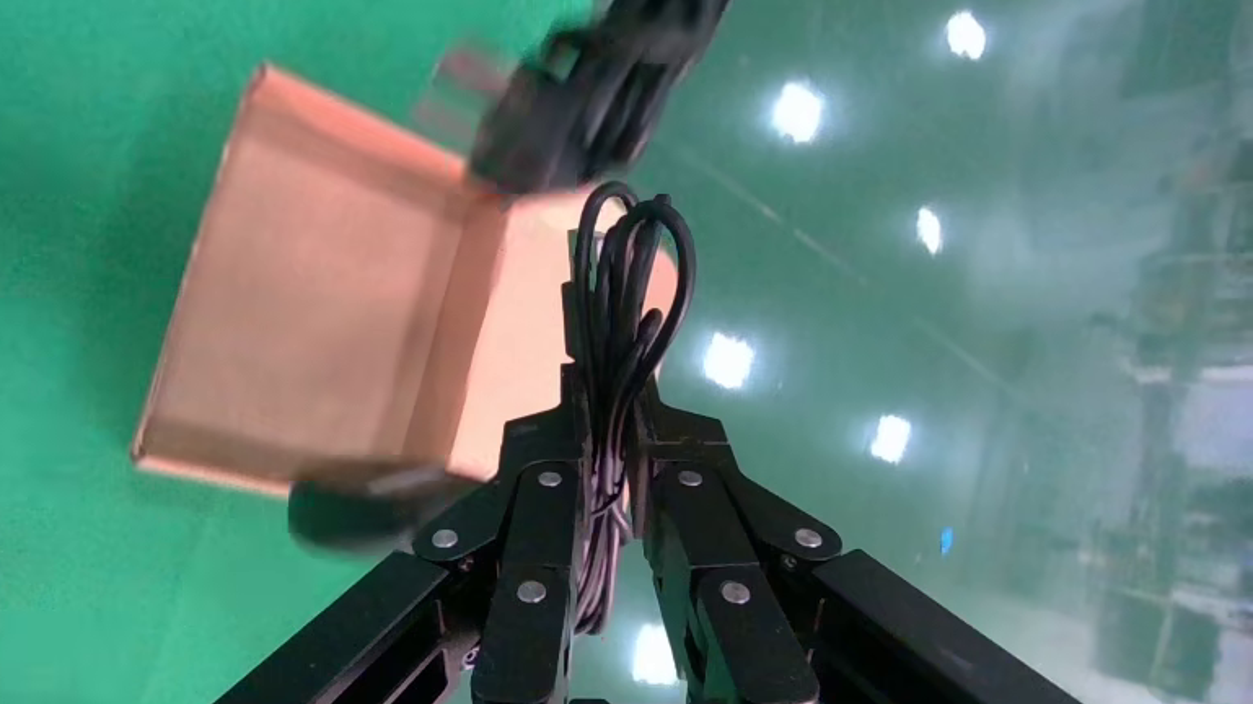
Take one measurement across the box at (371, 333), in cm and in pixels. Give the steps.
Real size: about 22.9 cm
Endpoints: (326, 483), (430, 143)
Size in pixels = sqrt((430 - 326)^2 + (483 - 143)^2) = 356 px
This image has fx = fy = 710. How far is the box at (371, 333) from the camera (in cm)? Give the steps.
Depth = focal length * real size / size in pixels = 710 * 22.9 / 356 = 45.7 cm
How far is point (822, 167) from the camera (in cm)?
74.5
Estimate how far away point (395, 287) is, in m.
0.475
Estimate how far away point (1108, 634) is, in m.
1.238
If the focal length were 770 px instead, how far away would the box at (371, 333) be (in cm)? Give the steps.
Depth = focal length * real size / size in pixels = 770 * 22.9 / 356 = 49.5 cm
